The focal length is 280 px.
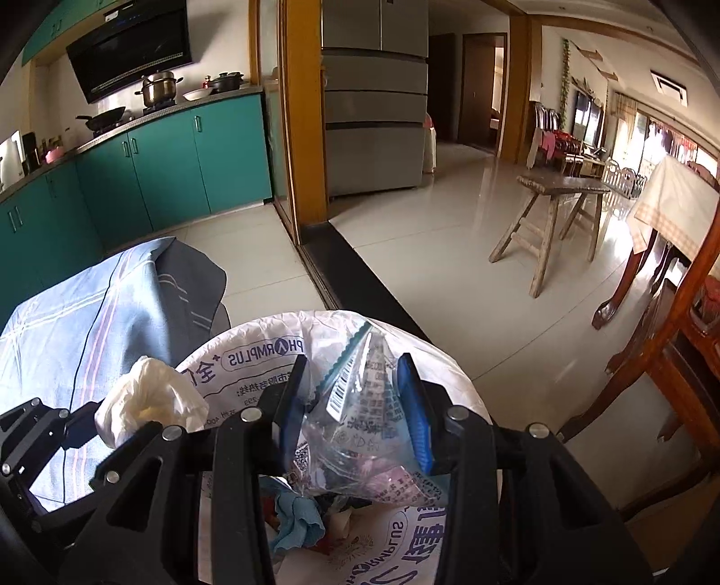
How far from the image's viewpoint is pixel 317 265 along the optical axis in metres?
1.172

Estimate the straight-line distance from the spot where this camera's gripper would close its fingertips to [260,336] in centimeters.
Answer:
16.3

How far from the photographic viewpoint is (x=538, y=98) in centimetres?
252.5

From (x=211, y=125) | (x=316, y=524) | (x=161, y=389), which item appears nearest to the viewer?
(x=161, y=389)

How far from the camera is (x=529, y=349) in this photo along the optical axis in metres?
0.812

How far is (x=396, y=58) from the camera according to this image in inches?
49.14

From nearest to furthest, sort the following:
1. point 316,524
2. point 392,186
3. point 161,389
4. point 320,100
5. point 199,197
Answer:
point 161,389, point 316,524, point 320,100, point 199,197, point 392,186

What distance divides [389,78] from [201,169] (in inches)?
50.41

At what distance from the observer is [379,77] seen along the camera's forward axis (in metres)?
1.300

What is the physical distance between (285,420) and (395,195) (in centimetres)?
189.7

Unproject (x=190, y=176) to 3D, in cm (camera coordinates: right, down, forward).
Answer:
(-101.4, -70.8, 136.5)

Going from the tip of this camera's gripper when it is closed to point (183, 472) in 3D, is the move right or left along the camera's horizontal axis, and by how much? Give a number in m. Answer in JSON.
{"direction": "left", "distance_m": 0.048}

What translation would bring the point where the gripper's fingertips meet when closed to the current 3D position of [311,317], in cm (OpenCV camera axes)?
(-4.5, -1.1, 14.0)

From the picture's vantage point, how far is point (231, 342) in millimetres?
245

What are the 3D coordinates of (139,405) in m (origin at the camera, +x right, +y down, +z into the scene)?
(-0.119, 0.062, 0.108)

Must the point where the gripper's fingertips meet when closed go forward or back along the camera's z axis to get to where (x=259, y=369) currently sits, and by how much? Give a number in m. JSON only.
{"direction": "forward", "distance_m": 0.143}

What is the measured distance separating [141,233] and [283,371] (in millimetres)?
1802

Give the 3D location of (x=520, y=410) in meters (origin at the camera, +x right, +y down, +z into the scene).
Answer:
(0.473, 0.342, 0.646)

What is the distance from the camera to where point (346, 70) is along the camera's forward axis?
1.212 m

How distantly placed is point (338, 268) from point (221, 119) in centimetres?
115.9

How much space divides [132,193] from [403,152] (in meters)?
1.810

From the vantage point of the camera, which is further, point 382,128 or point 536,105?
point 536,105

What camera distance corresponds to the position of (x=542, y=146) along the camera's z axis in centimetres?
265.3

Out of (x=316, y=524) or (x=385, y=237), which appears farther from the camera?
(x=385, y=237)

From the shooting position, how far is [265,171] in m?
1.582

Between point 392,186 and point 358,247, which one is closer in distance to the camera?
point 358,247

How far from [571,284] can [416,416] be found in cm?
146.1
